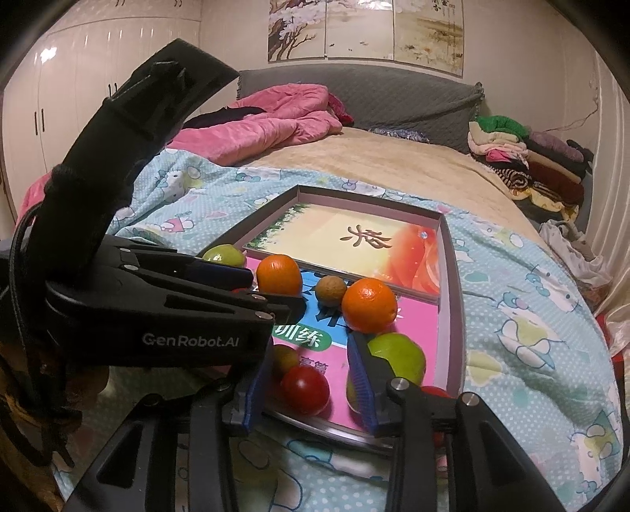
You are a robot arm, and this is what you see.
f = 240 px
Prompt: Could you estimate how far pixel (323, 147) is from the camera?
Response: Around 80.2 cm.

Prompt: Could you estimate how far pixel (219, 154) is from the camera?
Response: Around 50.1 cm.

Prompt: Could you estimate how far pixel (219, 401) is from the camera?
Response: Around 6.8 cm.

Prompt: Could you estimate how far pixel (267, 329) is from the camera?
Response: Around 8.5 cm.

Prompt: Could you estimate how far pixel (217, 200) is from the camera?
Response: Around 35.5 cm.

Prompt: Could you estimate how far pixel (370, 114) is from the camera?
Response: Around 152.6 cm.

